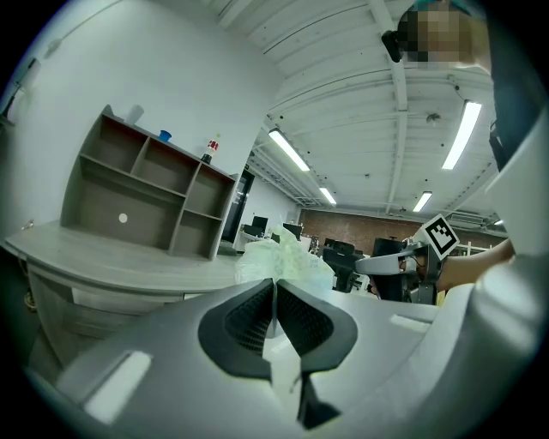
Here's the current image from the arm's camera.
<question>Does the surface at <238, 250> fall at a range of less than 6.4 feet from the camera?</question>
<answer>no</answer>
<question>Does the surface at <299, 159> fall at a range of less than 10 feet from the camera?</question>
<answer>yes</answer>
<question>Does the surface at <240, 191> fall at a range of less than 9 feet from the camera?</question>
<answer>no</answer>
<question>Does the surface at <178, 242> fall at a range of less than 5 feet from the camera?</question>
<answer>yes</answer>
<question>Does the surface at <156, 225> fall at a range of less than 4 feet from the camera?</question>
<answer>yes</answer>
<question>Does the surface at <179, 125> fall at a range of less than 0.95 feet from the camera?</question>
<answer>no</answer>
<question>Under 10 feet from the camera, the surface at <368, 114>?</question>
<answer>yes</answer>
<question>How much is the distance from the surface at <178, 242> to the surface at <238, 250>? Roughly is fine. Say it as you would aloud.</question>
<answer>eleven feet</answer>
